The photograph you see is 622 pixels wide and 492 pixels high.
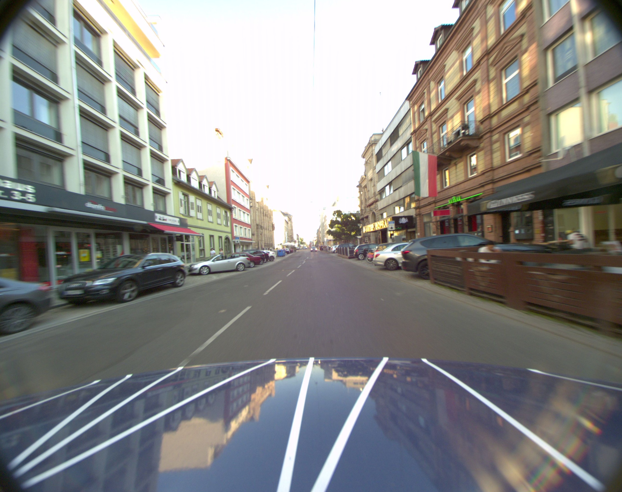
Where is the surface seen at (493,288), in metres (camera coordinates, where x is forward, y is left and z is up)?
(4.87, -4.05, -0.90)

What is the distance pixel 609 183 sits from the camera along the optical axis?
282cm

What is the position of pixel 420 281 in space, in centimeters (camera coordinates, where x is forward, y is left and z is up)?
(878, -435, -133)

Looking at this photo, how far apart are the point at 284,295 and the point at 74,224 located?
11.8 metres

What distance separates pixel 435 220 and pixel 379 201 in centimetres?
1552

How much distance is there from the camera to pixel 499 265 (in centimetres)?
466

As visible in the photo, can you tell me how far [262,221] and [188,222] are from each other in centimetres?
3536

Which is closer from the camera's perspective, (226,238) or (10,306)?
(10,306)

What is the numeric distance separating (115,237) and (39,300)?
13015mm

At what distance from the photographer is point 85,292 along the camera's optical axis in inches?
260

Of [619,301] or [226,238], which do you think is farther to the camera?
[226,238]

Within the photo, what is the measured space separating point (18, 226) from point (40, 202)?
145cm

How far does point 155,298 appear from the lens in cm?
872

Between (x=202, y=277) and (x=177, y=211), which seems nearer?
(x=202, y=277)

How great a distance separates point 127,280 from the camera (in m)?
7.51

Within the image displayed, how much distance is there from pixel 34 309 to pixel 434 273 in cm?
1082

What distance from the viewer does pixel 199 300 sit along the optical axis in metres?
7.71

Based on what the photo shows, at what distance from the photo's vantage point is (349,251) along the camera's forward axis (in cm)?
2310

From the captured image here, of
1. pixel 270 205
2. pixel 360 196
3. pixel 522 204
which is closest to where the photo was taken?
pixel 522 204

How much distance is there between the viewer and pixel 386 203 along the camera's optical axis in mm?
31055

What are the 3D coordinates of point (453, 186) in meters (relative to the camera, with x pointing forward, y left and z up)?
(16.71, -10.83, 4.72)

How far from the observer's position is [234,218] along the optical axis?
34.7 m

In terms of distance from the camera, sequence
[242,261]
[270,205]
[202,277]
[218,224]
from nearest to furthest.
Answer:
1. [202,277]
2. [242,261]
3. [218,224]
4. [270,205]
